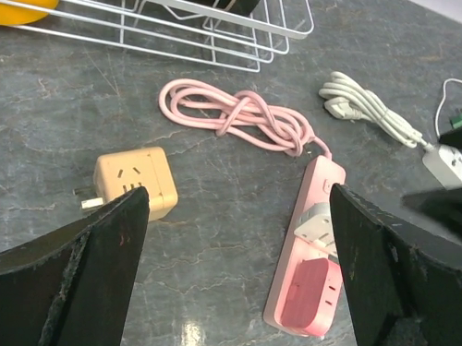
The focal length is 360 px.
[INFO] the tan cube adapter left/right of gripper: Left
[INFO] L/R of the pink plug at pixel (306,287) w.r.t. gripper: Right
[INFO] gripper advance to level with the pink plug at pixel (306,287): 3.1 cm
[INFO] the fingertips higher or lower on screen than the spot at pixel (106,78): Lower
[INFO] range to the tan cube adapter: 29.9 cm
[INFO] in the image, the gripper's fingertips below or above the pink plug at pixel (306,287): Above
